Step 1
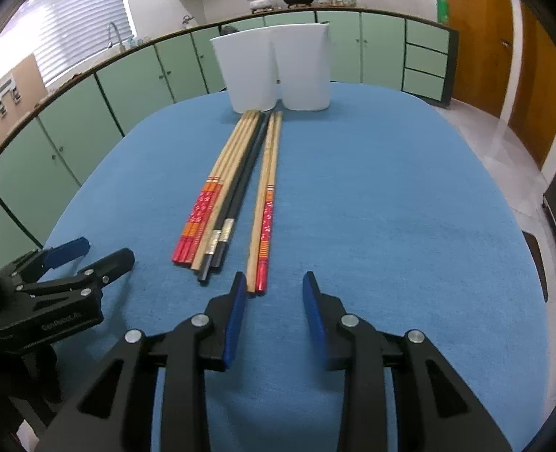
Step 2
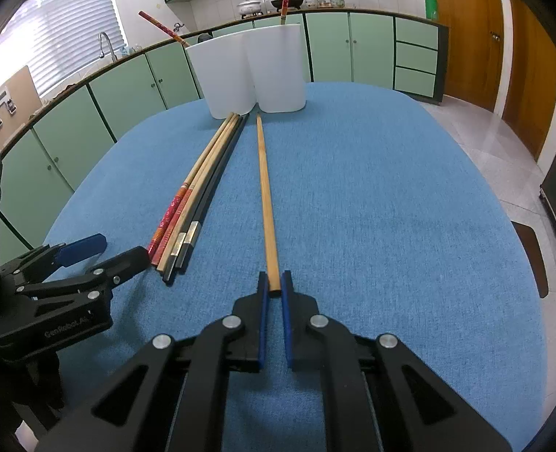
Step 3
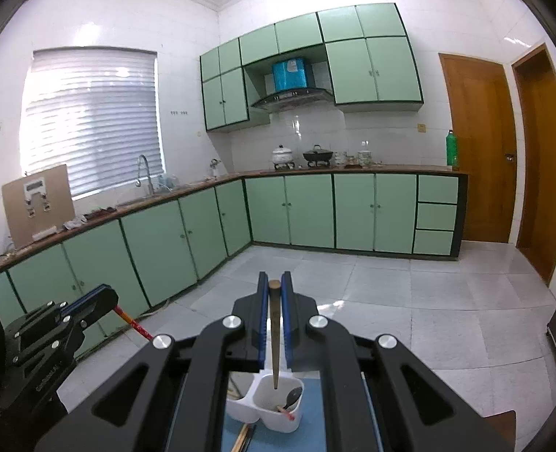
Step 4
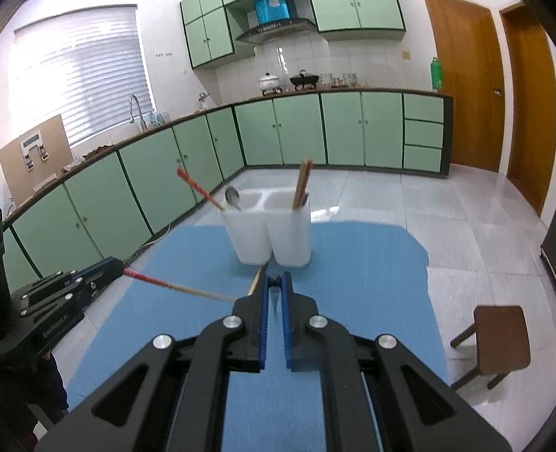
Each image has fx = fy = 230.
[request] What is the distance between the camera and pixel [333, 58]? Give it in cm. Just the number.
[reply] 181.6
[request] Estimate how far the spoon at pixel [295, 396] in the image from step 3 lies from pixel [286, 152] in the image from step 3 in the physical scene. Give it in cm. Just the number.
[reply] 217.4
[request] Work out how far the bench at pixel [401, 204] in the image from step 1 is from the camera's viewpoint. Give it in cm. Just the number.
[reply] 15.7
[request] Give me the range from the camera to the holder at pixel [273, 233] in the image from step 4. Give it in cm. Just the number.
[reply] 36.3
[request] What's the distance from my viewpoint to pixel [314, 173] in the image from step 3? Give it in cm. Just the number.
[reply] 189.0
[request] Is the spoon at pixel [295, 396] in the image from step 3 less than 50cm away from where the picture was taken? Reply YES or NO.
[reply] YES.
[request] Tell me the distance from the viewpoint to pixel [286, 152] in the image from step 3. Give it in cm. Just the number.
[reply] 219.4
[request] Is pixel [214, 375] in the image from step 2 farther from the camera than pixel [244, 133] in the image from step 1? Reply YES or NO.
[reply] NO.
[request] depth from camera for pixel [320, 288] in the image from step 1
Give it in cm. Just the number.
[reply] 12.7
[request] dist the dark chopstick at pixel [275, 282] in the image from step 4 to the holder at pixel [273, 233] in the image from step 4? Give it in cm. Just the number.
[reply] 23.7
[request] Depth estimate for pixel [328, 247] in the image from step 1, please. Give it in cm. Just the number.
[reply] 14.3
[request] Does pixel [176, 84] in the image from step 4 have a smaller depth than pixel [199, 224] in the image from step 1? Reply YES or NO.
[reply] NO.
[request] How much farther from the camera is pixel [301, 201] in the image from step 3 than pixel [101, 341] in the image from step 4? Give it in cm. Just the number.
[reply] 175.6
